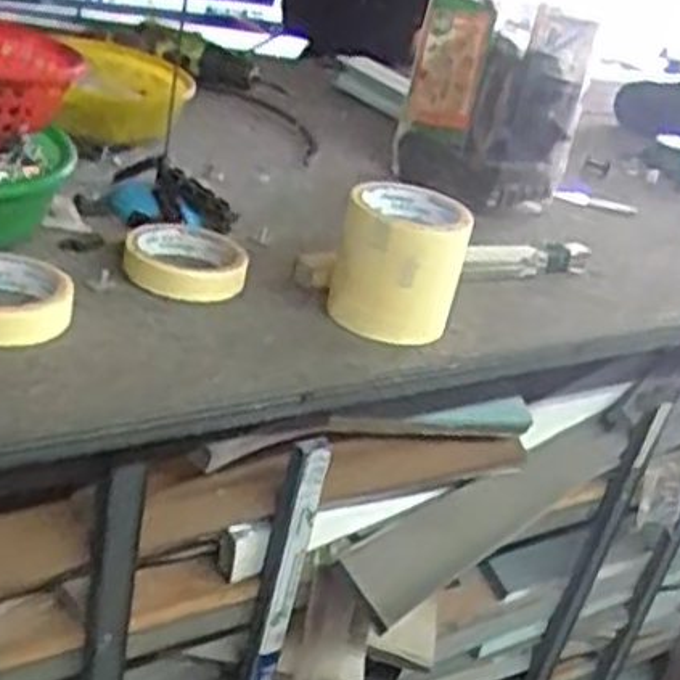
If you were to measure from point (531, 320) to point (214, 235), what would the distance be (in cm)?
29.2

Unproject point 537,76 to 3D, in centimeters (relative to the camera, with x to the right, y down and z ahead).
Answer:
(19.0, -25.2, 105.7)

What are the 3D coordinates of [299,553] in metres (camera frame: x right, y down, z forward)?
(-0.033, 0.176, 0.885)

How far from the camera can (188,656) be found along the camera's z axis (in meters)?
0.94

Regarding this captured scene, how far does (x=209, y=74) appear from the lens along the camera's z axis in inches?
47.96

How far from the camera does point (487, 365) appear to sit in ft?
2.87

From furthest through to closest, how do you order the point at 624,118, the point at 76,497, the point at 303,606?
the point at 624,118
the point at 303,606
the point at 76,497

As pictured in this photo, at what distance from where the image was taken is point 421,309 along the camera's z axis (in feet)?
2.54

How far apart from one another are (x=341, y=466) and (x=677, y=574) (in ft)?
2.38

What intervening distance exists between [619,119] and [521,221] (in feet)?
1.50

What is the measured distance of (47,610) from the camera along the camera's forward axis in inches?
31.51

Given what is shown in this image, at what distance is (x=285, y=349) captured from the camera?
0.75 meters

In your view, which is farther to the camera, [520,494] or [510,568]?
[510,568]

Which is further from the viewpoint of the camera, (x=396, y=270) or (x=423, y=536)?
(x=423, y=536)

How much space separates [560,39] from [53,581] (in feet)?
2.11

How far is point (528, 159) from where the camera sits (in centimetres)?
109.0

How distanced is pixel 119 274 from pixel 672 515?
0.77 meters

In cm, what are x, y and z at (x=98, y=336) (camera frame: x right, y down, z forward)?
(-15.9, -0.2, 72.6)

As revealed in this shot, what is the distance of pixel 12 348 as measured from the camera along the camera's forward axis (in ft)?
2.24

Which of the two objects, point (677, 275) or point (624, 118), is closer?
point (677, 275)

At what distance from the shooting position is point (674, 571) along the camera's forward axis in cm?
143.7

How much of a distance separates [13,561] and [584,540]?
0.68 m

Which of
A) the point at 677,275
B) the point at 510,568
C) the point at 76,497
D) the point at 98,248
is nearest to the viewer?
the point at 76,497
